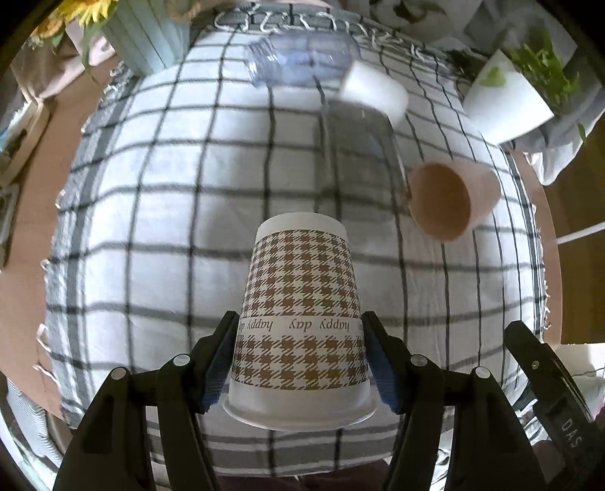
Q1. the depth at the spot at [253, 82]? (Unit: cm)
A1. 21.2

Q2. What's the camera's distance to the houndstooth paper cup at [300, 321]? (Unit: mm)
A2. 81

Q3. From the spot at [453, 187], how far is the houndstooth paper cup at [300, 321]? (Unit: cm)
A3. 17.2

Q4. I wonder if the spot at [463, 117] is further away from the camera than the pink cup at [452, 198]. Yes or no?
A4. yes

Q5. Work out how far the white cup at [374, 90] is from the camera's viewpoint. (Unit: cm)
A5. 16.2

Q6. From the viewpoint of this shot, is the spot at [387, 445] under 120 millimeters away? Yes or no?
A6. no

